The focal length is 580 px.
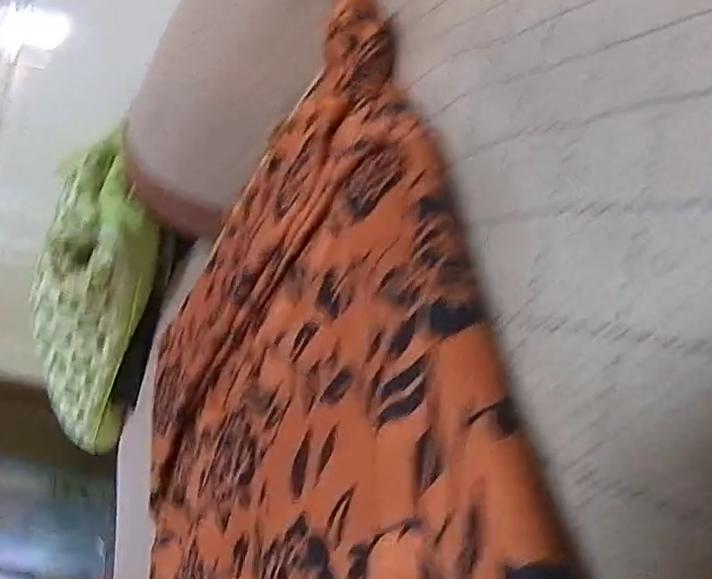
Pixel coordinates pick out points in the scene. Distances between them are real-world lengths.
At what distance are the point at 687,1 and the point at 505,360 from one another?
0.460 feet

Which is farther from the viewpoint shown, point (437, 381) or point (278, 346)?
point (278, 346)

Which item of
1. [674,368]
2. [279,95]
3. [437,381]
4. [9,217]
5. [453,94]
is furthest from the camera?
[9,217]

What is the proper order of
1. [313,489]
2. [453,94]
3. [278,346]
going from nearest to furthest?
[313,489] < [453,94] < [278,346]

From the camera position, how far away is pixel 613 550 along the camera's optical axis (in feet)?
0.36

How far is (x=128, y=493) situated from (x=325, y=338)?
812 mm

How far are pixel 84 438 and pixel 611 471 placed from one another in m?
1.13

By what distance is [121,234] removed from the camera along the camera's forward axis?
2.690 feet

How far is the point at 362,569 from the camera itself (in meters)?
0.18

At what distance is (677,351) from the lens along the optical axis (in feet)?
0.37

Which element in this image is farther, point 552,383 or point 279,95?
point 279,95

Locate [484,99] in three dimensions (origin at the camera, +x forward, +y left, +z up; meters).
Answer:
(0.250, -0.054, 0.089)

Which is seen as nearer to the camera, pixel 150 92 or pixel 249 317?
pixel 249 317

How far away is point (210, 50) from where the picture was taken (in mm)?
694

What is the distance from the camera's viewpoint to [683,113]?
14.0cm

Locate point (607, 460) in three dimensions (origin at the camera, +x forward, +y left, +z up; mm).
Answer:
(120, -58, -38)

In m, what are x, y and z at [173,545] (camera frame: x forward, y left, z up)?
(0.459, 0.171, -0.215)

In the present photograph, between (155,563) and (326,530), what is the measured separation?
0.37 meters

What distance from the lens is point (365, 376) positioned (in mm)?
229

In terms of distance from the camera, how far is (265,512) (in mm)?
288

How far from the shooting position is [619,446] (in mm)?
119

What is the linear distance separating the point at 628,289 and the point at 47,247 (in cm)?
91.8

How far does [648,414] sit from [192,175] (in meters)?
0.78
